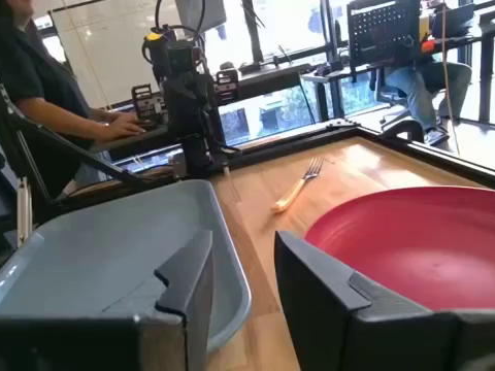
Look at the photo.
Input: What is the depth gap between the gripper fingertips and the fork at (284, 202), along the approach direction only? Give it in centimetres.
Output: 38.9 cm
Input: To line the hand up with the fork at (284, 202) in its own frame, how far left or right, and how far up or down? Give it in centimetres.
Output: right: 9.6 cm, down: 15.4 cm
